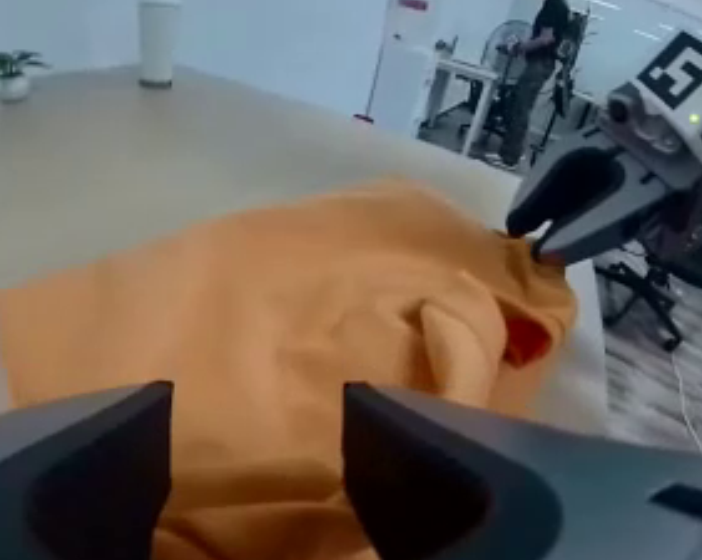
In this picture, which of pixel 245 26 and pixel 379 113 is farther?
pixel 379 113

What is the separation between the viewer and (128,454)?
6.9 centimetres

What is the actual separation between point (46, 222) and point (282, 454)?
0.850 feet

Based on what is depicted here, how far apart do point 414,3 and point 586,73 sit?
333.2cm

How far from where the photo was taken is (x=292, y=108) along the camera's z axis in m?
0.66

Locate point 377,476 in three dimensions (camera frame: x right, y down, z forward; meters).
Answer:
(0.008, 0.047, 0.089)

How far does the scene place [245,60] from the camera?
1.08 m

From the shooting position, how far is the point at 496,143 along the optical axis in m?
3.73

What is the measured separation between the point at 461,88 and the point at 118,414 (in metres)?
4.73

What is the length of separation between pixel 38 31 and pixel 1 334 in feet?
2.43

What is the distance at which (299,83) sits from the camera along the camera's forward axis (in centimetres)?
143.6

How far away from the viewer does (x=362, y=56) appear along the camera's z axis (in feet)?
5.97

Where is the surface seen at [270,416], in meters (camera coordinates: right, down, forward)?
(-0.037, 0.067, 0.179)

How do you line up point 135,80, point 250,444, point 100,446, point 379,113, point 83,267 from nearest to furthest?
point 100,446 → point 250,444 → point 83,267 → point 135,80 → point 379,113

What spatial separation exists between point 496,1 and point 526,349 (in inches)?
213.26

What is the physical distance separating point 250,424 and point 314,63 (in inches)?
64.35

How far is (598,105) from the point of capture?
384.5cm

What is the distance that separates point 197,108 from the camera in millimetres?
544

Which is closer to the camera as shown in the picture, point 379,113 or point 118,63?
point 118,63

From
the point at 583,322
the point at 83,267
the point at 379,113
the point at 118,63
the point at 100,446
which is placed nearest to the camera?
the point at 100,446

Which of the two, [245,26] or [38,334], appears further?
[245,26]

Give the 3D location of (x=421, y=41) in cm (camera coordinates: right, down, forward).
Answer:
(46.1, -131.7, 189.6)

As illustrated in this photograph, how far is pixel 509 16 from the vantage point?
13.968 ft
